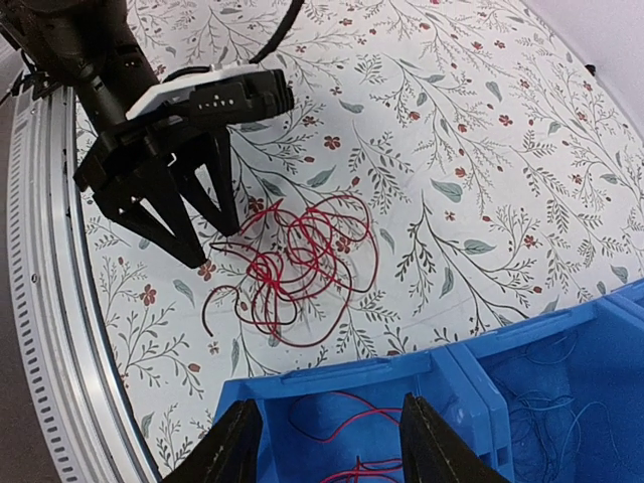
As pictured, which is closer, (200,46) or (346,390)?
(346,390)

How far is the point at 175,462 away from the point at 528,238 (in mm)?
387

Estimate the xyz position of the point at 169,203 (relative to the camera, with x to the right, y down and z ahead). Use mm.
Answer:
(-90, -21, 186)

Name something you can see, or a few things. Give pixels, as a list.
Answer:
- cables (297, 261)

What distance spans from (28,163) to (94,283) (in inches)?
9.00

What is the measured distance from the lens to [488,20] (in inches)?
15.38

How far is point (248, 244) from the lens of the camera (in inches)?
11.72

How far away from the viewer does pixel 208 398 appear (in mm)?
257

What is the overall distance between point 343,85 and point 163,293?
0.924 ft

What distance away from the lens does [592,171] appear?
31.4 centimetres

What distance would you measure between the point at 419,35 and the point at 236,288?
372 mm

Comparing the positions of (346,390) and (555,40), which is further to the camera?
(555,40)

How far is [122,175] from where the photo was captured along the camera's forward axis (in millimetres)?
179

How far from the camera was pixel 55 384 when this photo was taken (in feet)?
0.839

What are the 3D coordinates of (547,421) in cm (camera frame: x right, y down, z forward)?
(20.5, 16.6, 23.6)

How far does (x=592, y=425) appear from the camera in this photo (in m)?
0.207

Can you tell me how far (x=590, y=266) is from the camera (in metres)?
0.281
